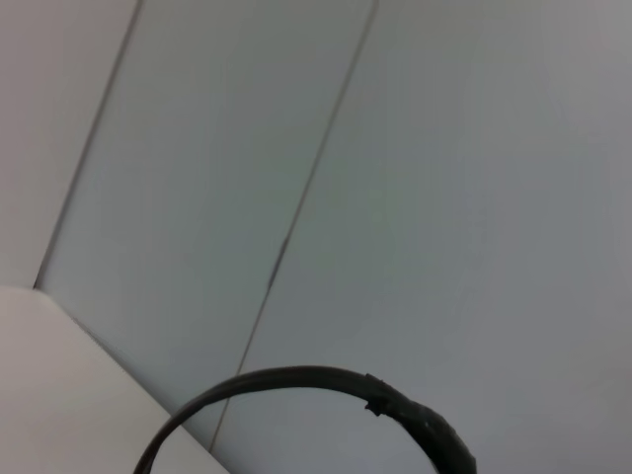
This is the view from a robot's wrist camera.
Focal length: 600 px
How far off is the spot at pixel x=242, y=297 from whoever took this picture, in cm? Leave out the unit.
54.5
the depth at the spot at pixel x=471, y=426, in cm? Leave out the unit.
39.3
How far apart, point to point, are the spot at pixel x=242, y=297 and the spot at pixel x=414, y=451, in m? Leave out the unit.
0.210
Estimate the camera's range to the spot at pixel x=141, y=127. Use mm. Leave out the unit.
686
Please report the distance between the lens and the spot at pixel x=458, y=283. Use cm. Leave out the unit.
41.3
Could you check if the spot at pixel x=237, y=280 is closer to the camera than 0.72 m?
yes
